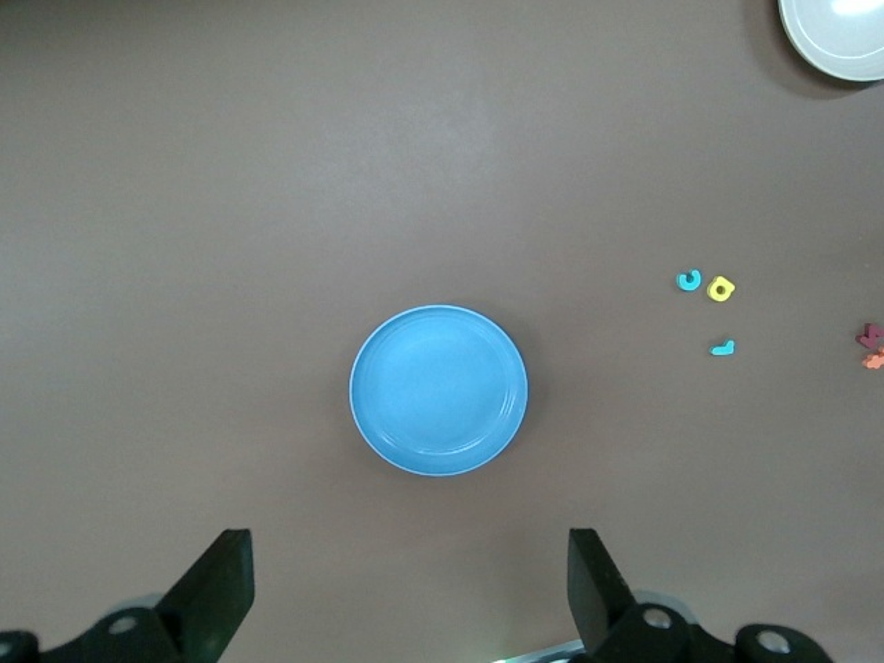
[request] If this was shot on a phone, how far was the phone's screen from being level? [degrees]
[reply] 10 deg
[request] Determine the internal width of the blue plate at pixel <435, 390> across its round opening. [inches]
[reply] 7 inches
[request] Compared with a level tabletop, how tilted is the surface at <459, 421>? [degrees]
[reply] 3 deg
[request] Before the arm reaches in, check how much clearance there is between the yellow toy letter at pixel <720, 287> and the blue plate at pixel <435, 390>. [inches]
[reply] 9 inches
